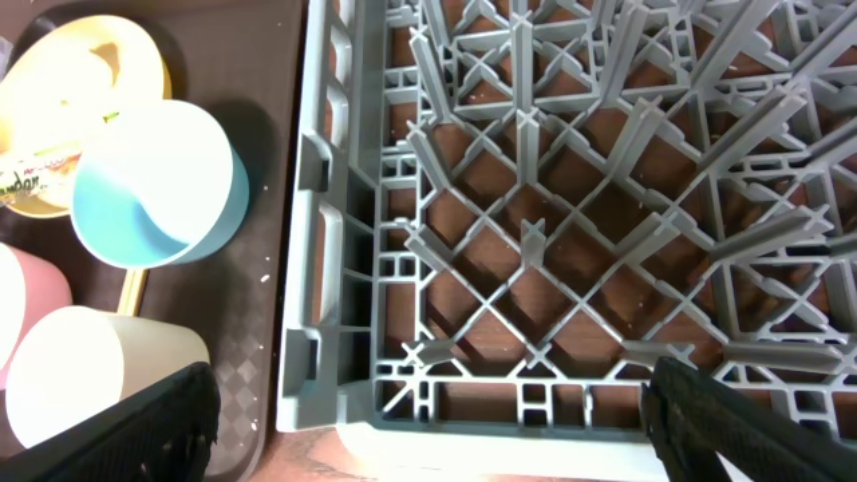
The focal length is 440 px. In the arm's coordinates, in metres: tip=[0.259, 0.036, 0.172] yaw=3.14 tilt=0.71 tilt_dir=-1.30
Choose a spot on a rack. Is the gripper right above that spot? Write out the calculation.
Rack: at (563, 241)
Spot straight below the gripper: (491, 369)
Offset right in the image ≈ 0.047 m
Offset up in the image ≈ 0.076 m
Image right, in the arm's axes = (cos(yaw), sin(yaw)) = (cos(3.14), sin(3.14)) = (-1.000, 0.002)
Image up, in the arm's axes = (-sin(yaw), cos(yaw)) = (-0.002, -1.000)
Move = offset right × image right + offset up × image up = 0.047 × (-1.000, 0.002) + 0.076 × (-0.002, -1.000) = (-0.047, -0.076) m
Target = tip + move = (0.259, 0.036) + (-0.047, -0.076) = (0.212, -0.040) m
Distance to move = √((-0.047)² + (-0.076)²) = 0.089 m
Lined up (within 0.02 m)? 0.089 ≥ 0.02, so no
